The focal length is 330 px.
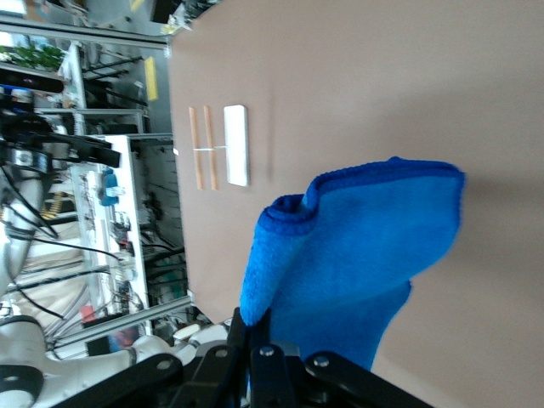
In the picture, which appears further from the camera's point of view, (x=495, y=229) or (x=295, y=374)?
(x=495, y=229)

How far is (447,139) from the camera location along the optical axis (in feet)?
1.716

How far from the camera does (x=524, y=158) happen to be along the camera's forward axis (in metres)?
0.444

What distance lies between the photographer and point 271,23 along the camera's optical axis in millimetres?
838

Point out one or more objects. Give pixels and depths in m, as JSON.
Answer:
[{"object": "towel", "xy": [357, 256], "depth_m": 0.167}]

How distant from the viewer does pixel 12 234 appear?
59.4cm

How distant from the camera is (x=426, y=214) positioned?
0.597ft

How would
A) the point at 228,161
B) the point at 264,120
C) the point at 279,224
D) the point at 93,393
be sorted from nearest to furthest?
the point at 93,393
the point at 279,224
the point at 264,120
the point at 228,161

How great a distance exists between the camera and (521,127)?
441 millimetres

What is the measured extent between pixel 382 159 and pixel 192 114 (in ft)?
2.927

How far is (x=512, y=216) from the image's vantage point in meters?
0.464

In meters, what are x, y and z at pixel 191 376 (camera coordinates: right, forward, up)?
(-0.028, 0.109, -0.057)

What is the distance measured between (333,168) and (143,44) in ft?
3.972

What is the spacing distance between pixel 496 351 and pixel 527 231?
19.9 cm

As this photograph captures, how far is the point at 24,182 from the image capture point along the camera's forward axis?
57.8cm

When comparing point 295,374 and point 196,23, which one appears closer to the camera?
point 295,374

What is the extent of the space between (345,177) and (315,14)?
0.692 m

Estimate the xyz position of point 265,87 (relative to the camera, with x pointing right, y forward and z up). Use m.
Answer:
(-0.023, 0.897, 0.323)
